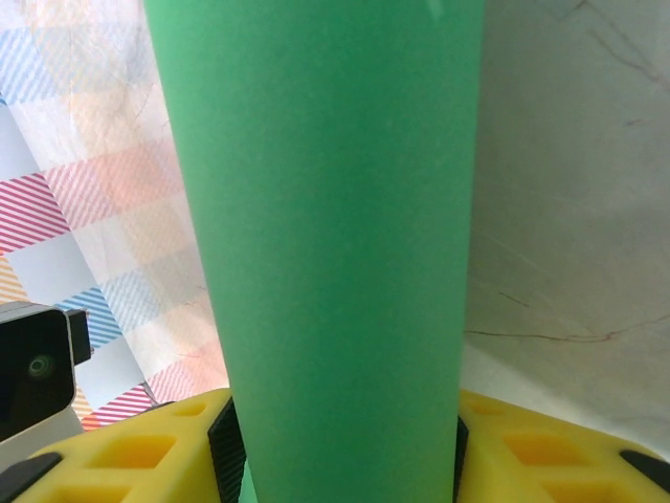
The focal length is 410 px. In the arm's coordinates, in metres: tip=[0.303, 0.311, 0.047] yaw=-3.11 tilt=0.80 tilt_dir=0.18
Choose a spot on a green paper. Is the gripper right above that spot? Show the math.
Green paper: at (321, 115)
Going straight down, the gripper lands at: (336, 408)
Offset right in the picture ≈ 0.008 m (as if seen from straight overhead; perspective puts the point's pixel left of the landing spot)
Offset up in the picture ≈ 0.067 m
Picture right, in the arm's axes = (cos(yaw), sin(yaw)) = (cos(-3.11), sin(-3.11)) = (-1.000, -0.032)
Picture up, in the arm's axes = (-sin(yaw), cos(yaw)) = (0.032, -1.000)
Move = offset right × picture right + offset up × picture up = 0.008 × (-1.000, -0.032) + 0.067 × (0.032, -1.000) = (-0.006, -0.067) m
Goal = tip + move = (0.303, 0.311) + (-0.006, -0.067) = (0.297, 0.244) m
Distance to move = √((-0.006)² + (-0.067)²) = 0.067 m
Lined up (within 0.02 m)? 0.067 ≥ 0.02, so no
